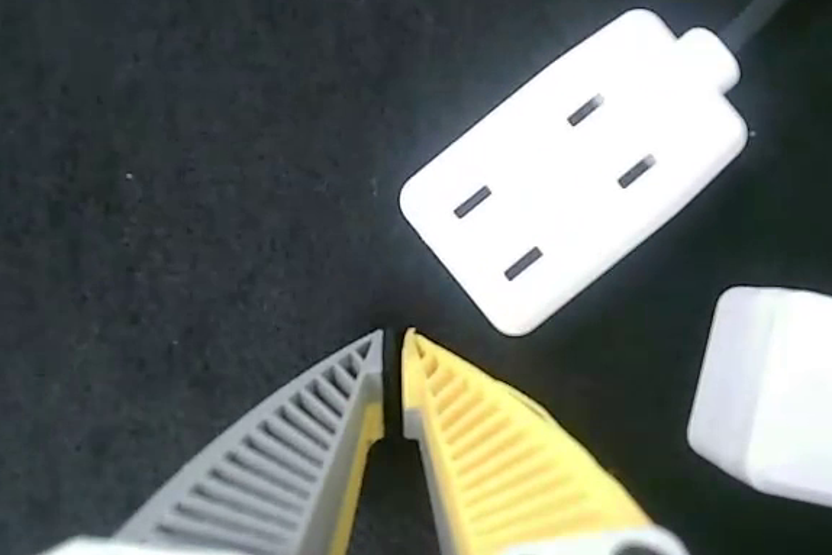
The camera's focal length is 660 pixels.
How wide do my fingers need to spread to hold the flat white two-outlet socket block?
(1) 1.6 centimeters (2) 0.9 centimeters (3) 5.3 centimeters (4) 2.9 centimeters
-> (4) 2.9 centimeters
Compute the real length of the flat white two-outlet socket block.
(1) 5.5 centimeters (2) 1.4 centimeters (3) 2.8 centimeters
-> (1) 5.5 centimeters
